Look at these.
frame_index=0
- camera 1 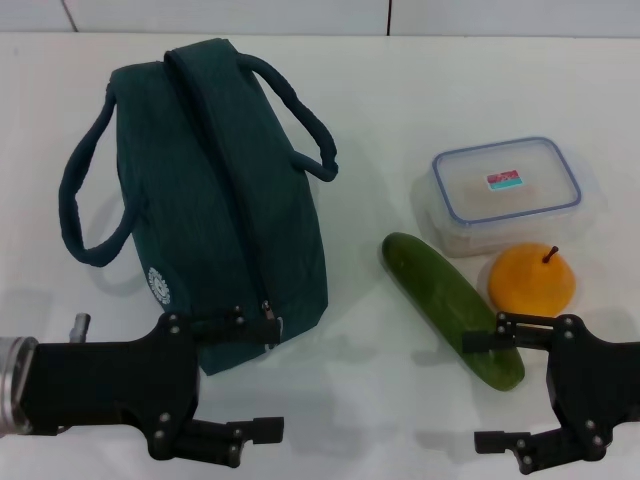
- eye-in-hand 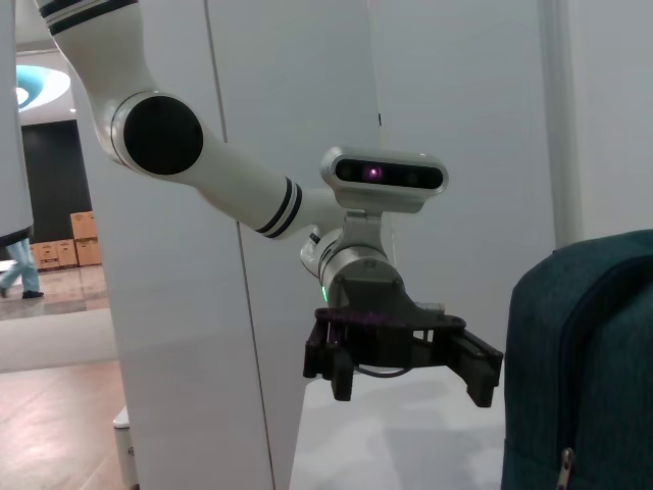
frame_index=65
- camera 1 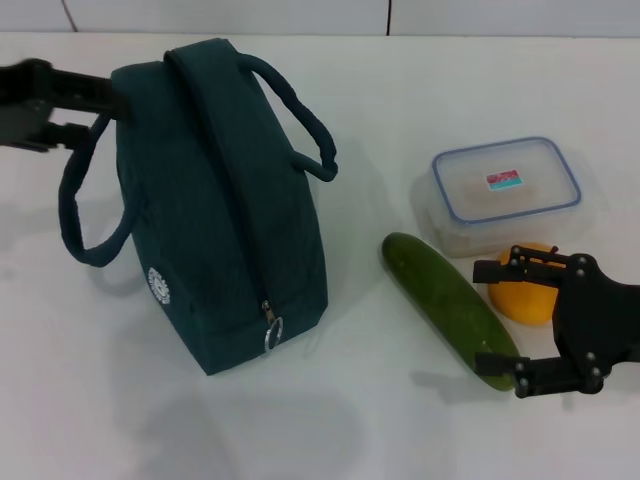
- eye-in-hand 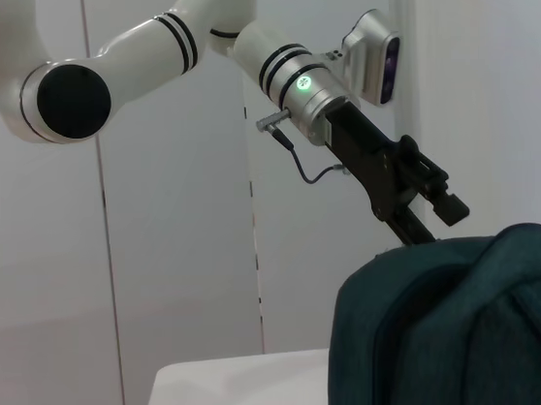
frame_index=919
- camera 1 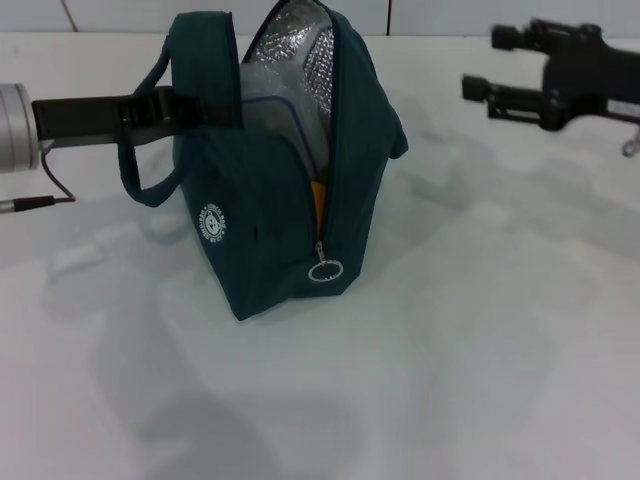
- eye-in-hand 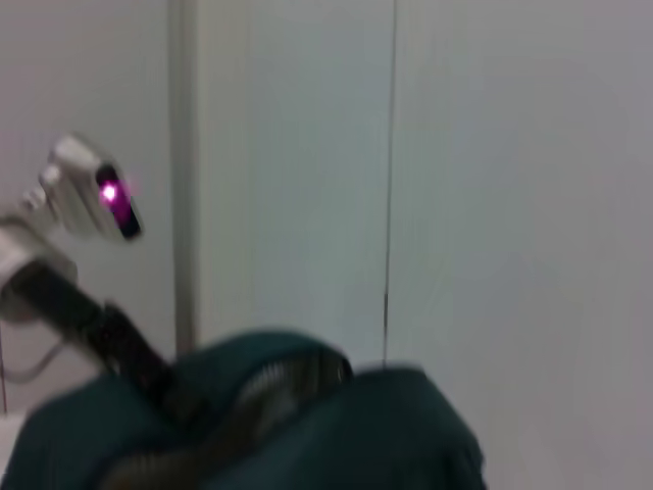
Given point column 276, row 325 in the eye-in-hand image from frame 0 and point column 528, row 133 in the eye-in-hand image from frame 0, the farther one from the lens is point column 276, row 325 in the eye-in-hand image from frame 0.
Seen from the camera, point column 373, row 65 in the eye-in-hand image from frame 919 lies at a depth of 0.7 metres.
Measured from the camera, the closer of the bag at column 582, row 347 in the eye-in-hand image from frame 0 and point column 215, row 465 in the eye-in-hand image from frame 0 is the bag at column 582, row 347 in the eye-in-hand image from frame 0.
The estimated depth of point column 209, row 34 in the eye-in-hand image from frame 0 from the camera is 1.5 metres.
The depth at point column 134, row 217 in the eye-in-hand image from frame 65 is 1.6 metres.
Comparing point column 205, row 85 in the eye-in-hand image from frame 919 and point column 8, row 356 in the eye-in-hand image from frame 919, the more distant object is point column 8, row 356 in the eye-in-hand image from frame 919.
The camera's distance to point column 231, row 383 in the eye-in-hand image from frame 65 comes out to 0.7 metres.
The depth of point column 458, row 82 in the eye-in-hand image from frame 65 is 1.1 metres.
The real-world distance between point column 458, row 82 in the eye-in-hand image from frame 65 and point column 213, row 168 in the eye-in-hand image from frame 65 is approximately 0.7 metres.
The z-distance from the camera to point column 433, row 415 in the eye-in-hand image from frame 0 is 0.6 metres.
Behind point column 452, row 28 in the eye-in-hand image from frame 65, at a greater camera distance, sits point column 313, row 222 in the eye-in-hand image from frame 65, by 0.4 metres.
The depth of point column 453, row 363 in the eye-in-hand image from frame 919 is 0.6 metres.
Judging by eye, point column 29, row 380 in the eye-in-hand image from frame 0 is 3.4 metres from the camera.
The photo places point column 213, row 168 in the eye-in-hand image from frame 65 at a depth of 1.5 metres.
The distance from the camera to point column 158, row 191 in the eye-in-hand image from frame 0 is 1.6 metres.
